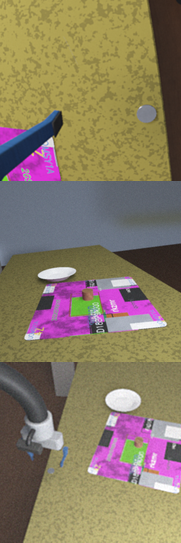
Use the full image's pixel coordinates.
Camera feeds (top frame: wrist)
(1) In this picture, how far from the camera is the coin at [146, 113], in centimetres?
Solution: 26 centimetres
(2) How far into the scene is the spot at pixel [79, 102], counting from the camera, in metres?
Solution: 0.27 metres
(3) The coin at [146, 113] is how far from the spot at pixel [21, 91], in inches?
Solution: 6 inches
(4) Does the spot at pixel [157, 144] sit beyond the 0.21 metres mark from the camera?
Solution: yes
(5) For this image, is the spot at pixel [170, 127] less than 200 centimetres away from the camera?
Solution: yes
